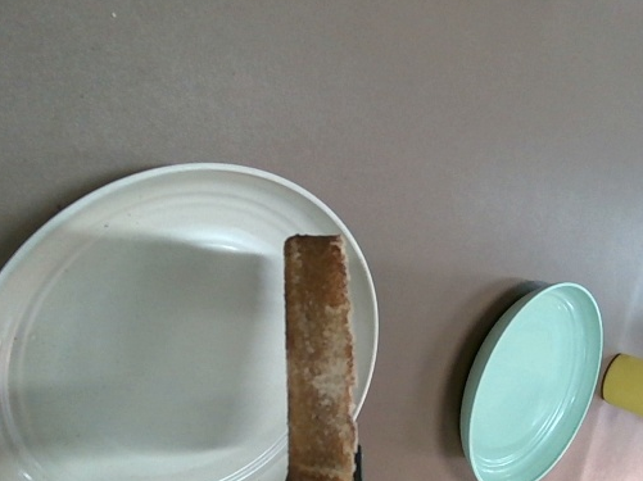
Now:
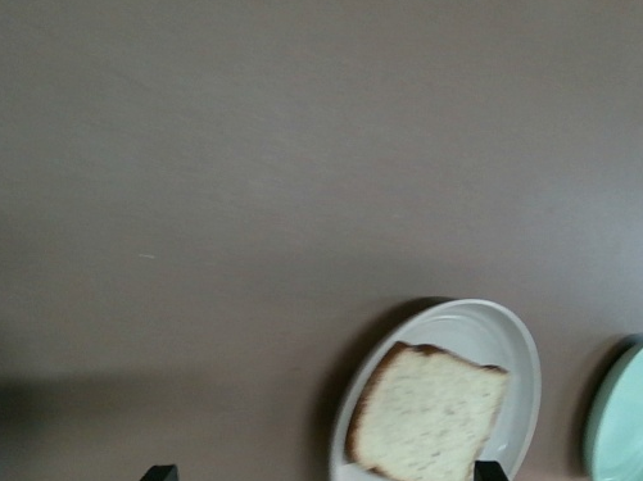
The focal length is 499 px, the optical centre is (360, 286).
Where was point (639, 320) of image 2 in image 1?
[537, 266]
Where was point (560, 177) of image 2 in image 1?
[421, 39]
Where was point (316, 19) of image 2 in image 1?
out of view
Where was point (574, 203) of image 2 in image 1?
[444, 82]
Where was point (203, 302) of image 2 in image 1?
out of view
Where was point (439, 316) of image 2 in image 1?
[200, 194]
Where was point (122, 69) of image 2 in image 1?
out of view
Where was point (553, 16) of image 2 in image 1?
out of view
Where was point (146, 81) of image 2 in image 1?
out of view
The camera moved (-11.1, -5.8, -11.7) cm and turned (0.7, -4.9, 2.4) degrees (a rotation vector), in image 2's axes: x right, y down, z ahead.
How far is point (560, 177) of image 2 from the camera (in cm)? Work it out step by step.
Same point in image 1: (421, 39)
Lens distortion: small
With the camera's turn undone = (421, 39) rotated by (-0.7, 4.9, -2.4) degrees = (454, 40)
Parallax in y = 40 − 177 = -137 px
Pixels from centre = 40 − 286 = -246 px
Depth = (focal length × move down − pixels from centre × move ahead) / parallax = (499 × (-5.8) − (-246) × (-11.7)) / (-137) = (-2894.2 − 2878.2) / (-137) = -5772.4 / (-137) = 42.1 cm
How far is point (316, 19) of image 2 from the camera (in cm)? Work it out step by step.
Same point in image 1: out of view, so can't triangulate
Depth ≈ 27.4 cm
